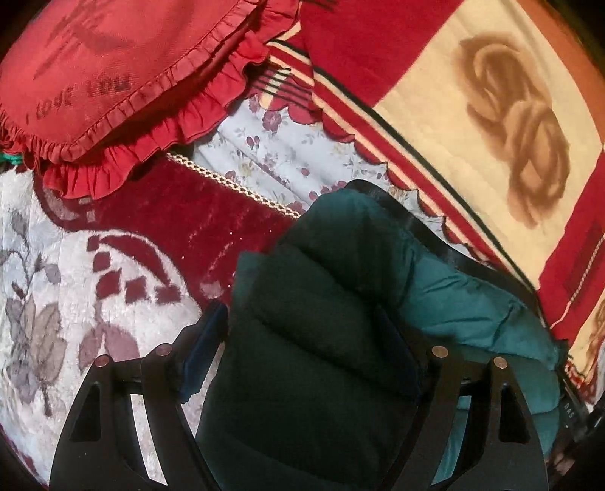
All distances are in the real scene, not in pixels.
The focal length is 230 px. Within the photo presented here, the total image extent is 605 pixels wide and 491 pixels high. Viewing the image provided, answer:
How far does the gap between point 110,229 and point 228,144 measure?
0.473 ft

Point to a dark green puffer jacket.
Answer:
(340, 301)

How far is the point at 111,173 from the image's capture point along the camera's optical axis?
17.1 cm

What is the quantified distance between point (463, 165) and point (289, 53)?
0.614 ft

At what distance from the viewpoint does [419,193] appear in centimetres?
17.9

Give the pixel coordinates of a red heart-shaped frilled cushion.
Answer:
(113,75)

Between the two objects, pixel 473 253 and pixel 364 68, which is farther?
pixel 473 253

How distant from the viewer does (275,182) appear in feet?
0.70

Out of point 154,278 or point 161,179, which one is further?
point 161,179

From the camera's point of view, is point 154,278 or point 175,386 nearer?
point 175,386

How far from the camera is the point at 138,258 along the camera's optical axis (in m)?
0.17

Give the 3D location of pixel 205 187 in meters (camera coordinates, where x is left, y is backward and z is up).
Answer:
(0.091, -0.208, 0.059)

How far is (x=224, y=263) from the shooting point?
18.3 centimetres

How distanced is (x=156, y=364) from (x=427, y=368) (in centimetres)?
9.4

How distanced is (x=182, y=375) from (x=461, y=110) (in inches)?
10.16

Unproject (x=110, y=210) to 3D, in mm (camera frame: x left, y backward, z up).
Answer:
(189, -175, 37)

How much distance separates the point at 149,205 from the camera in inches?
7.41

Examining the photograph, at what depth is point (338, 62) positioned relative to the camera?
144 millimetres

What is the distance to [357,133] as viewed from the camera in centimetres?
17.1
